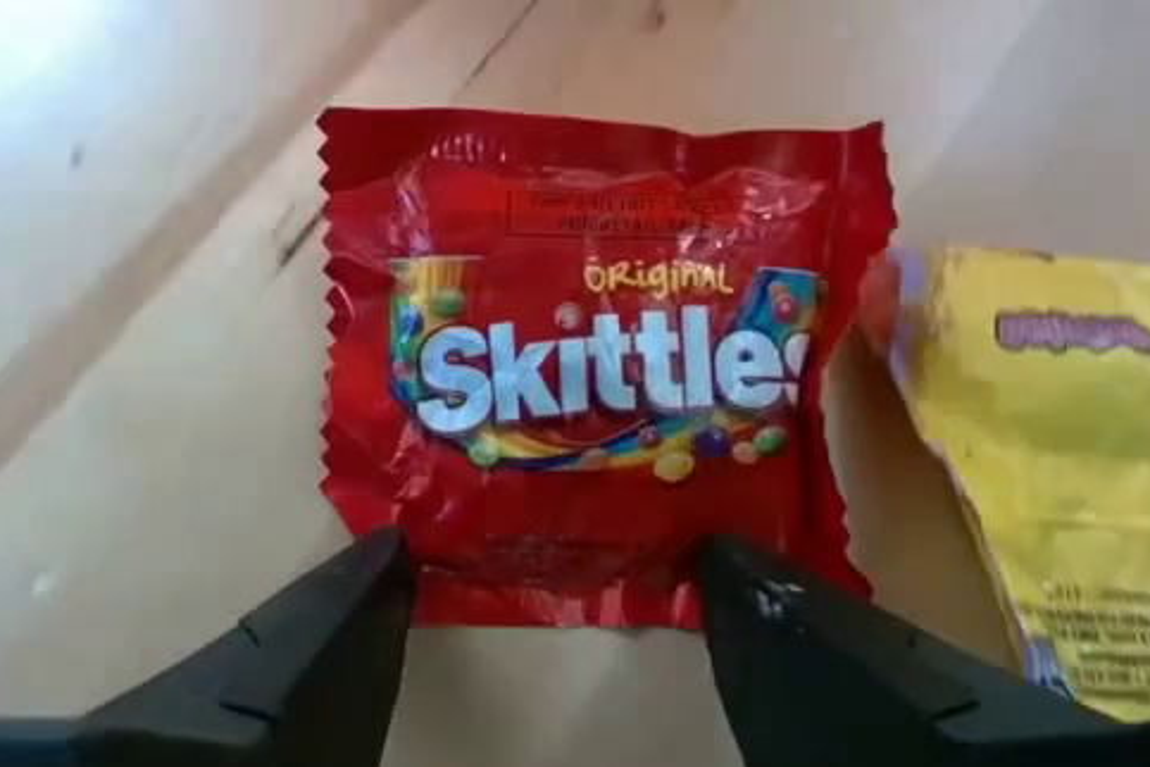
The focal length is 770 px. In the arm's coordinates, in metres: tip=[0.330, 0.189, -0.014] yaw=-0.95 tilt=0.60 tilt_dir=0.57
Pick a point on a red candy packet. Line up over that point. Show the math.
Red candy packet: pixel (603, 356)
Where the gripper would land: (561, 569)
Gap right in the picture ≈ 0.004 m
Gap up in the picture ≈ 0.027 m
Picture right, in the arm's axes = (cos(yaw), sin(yaw)) = (cos(-0.95), sin(-0.95)) = (0.582, -0.813)
Picture up, in the arm's axes = (-sin(yaw), cos(yaw)) = (0.813, 0.582)
Move = gap right × picture right + gap up × picture up = 0.004 × (0.582, -0.813) + 0.027 × (0.813, 0.582) = (0.024, 0.012) m
Goal = tip + move = (0.330, 0.189) + (0.024, 0.012) = (0.354, 0.201) m
Distance to move = √(0.024² + 0.012²) = 0.027 m
Already lined up (within 0.02 m)? 0.027 ≥ 0.02, so no
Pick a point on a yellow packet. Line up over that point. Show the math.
Yellow packet: pixel (1082, 479)
Where the gripper would land: (561, 569)
Gap right in the picture ≈ 0.070 m
Gap up in the picture ≈ 0.012 m
Picture right, in the arm's axes = (cos(yaw), sin(yaw)) = (cos(-0.95), sin(-0.95)) = (0.582, -0.813)
Picture up, in the arm's axes = (-sin(yaw), cos(yaw)) = (0.813, 0.582)
Move = gap right × picture right + gap up × picture up = 0.070 × (0.582, -0.813) + 0.012 × (0.813, 0.582) = (0.050, -0.050) m
Goal = tip + move = (0.330, 0.189) + (0.050, -0.050) = (0.380, 0.139) m
Distance to move = √(0.050² + (-0.050)²) = 0.071 m
Already lined up (within 0.02 m)? 0.071 ≥ 0.02, so no
